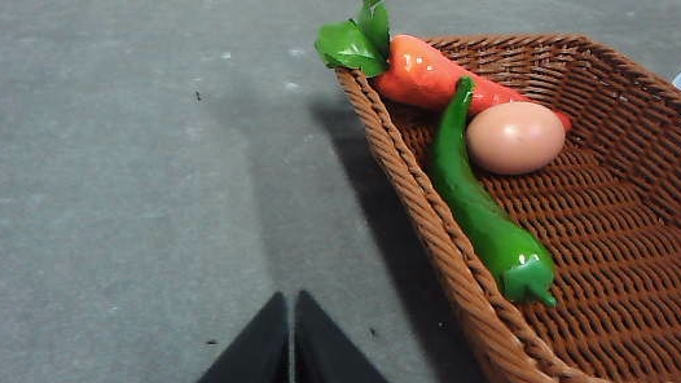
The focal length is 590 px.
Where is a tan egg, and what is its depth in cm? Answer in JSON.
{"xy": [513, 139], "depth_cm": 34.3}
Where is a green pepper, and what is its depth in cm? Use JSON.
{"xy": [517, 259], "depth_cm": 25.2}
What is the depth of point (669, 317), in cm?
27.4
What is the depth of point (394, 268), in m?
0.32
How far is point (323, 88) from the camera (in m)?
0.50
